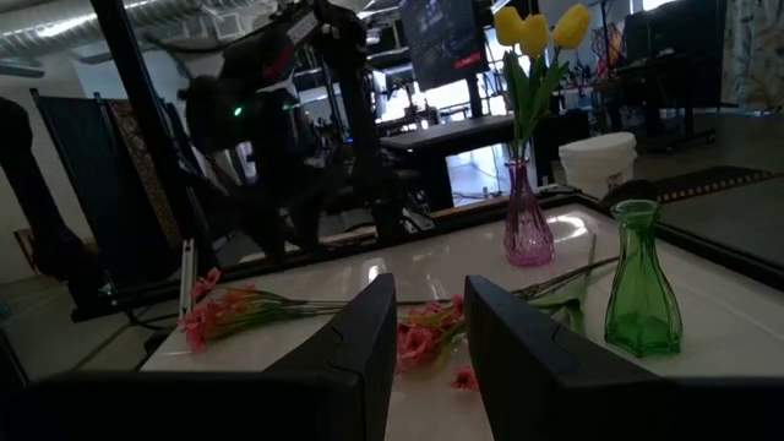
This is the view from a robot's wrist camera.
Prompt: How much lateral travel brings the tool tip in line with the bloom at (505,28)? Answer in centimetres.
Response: right 11.9

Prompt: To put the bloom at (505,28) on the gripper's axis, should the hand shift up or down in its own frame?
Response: up

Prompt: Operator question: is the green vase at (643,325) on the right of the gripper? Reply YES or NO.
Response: YES.

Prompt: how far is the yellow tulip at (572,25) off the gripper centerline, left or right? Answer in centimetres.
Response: right 18.7

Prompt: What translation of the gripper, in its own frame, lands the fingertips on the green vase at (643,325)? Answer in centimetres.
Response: right 20.5, down 14.6 and forward 19.3

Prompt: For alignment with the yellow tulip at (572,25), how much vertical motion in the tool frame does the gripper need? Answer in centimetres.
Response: up 10.7

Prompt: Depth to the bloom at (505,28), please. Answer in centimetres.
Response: 46.1

